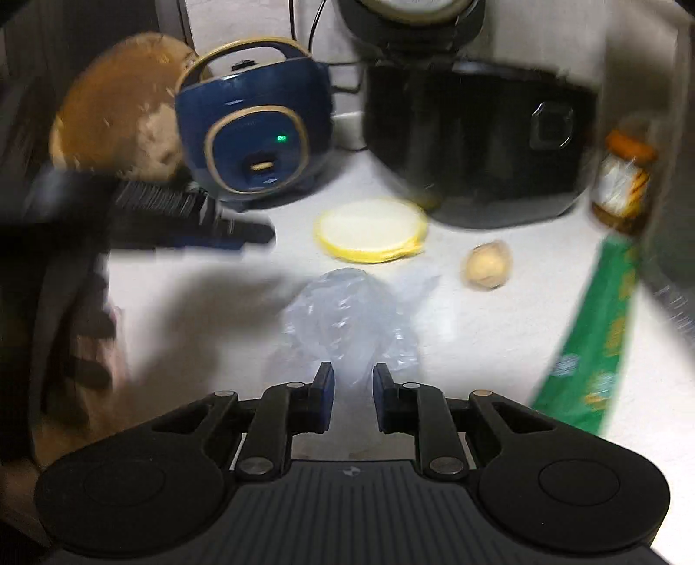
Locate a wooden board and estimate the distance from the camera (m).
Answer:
[117,109], 0.391 m

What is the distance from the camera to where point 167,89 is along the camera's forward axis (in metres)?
0.390

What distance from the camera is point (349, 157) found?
1.668ft

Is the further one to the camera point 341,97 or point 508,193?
point 341,97

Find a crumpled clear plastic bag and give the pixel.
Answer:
(348, 317)

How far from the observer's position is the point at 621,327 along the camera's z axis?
0.179 metres

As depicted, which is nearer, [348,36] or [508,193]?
[508,193]

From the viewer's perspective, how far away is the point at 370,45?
0.391m

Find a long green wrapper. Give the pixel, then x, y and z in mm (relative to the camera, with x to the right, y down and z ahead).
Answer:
(595, 343), at (174, 37, 177)

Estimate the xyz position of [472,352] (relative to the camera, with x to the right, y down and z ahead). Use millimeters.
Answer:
(88, 44, 216)

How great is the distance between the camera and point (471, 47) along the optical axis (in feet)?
1.423

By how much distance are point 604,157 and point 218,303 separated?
45.0 cm

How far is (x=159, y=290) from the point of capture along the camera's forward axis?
314 mm

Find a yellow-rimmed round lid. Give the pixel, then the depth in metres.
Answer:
(372,235), 0.309 metres

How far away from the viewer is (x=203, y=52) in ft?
1.350

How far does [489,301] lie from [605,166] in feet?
0.769

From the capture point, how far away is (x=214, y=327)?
263mm

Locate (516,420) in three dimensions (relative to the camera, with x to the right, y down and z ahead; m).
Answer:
(0.045, 0.034, 0.074)

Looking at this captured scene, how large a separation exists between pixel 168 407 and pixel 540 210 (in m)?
0.396

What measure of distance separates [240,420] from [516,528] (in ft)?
0.246

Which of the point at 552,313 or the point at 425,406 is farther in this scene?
the point at 552,313
